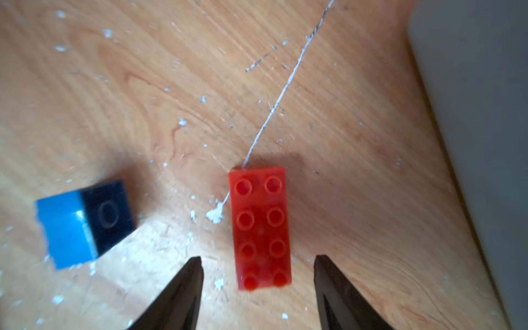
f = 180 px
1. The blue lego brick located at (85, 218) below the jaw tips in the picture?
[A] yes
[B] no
B
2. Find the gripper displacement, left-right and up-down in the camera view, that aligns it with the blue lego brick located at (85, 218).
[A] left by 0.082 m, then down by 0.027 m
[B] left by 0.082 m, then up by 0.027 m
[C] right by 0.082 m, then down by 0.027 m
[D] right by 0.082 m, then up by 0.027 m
B
